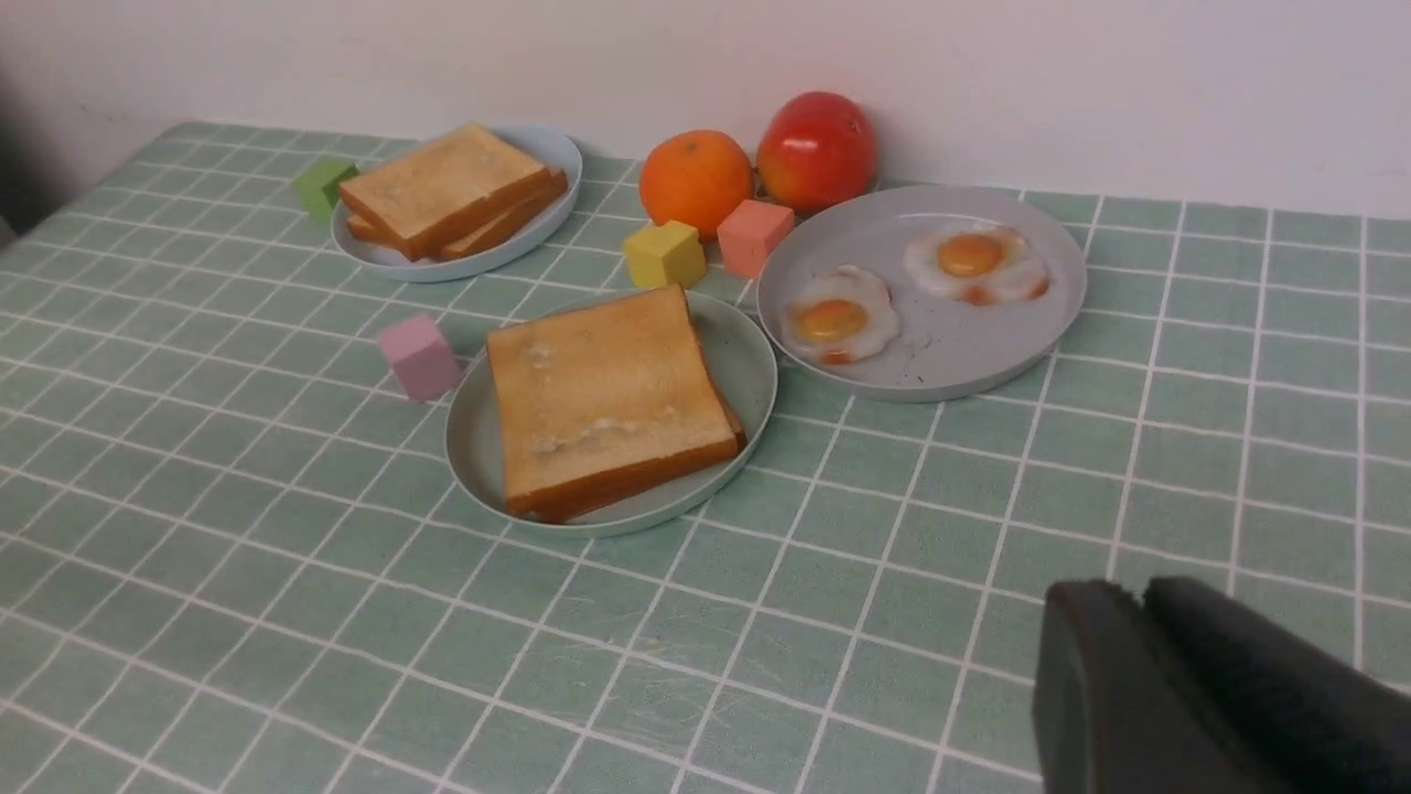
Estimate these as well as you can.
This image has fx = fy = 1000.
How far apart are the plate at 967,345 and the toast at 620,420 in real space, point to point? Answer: Looks like 0.198 metres.
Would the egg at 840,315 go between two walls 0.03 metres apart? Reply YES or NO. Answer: NO.
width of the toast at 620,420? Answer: Around 0.111 metres, I'd say.
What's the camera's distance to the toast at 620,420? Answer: About 0.509 metres from the camera.
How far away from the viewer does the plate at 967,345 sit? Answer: 0.556 metres, roughly.
